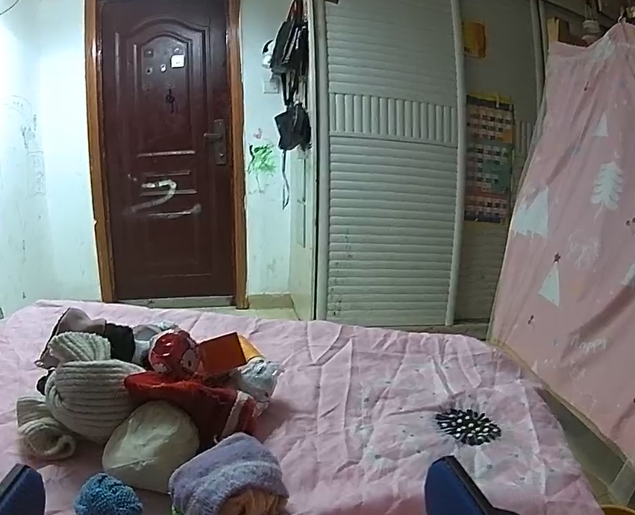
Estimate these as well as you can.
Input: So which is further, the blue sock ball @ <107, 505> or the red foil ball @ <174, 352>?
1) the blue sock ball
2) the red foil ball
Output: 2
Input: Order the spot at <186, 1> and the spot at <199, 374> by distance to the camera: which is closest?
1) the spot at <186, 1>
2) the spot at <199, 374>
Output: 2
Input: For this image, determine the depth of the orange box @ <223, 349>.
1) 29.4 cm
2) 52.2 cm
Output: 1
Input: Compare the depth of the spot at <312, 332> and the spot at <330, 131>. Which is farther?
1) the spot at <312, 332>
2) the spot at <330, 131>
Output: 2
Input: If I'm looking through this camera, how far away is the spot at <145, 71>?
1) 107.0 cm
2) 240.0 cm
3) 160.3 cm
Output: 2
